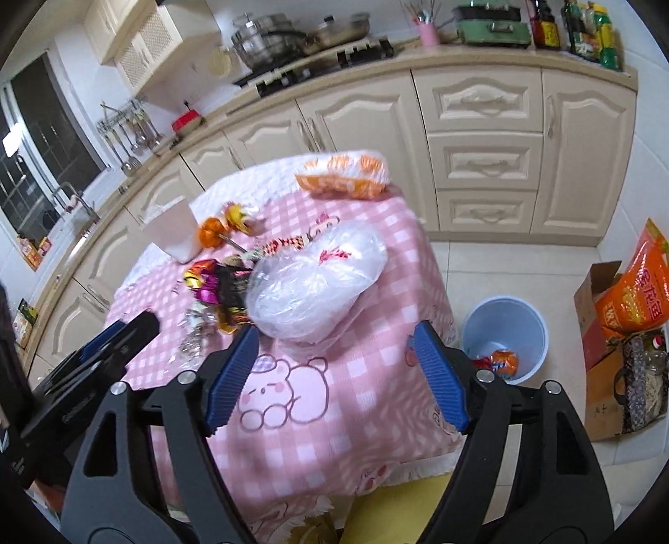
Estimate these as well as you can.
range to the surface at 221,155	108 centimeters
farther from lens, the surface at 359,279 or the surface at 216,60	the surface at 216,60
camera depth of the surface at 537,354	48 centimeters
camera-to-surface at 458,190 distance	85 centimeters
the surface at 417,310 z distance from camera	18 centimeters
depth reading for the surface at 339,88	69 centimeters
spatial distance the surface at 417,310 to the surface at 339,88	77 centimeters
